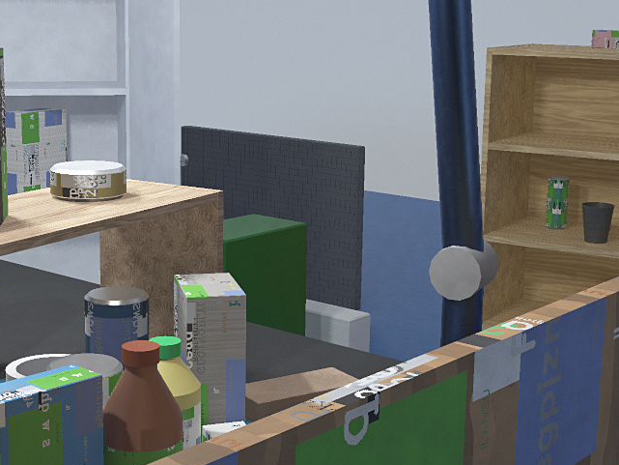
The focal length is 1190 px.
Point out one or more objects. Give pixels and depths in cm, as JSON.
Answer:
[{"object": "can", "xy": [88, 181], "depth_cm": 129.6}]

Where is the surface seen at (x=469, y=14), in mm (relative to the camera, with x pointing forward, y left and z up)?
(1299, -175, 237)

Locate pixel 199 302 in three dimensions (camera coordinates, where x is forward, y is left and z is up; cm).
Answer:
(118.7, 11.0, -7.0)

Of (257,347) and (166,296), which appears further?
(257,347)

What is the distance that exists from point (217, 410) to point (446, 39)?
0.467m

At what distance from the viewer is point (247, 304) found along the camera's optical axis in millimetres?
2588

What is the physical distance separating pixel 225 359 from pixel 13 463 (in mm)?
369

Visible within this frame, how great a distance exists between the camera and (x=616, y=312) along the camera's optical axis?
0.890 meters

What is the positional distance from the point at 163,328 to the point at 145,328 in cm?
9.4

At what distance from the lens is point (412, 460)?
693mm

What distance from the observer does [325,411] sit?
2.042 feet

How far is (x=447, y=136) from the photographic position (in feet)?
4.307

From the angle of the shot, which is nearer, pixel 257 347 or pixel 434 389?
pixel 434 389

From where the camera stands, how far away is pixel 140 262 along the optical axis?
1459 millimetres

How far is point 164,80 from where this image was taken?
2665mm

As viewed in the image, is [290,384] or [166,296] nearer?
[290,384]

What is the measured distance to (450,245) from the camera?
1.334m

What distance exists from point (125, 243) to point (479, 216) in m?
0.440
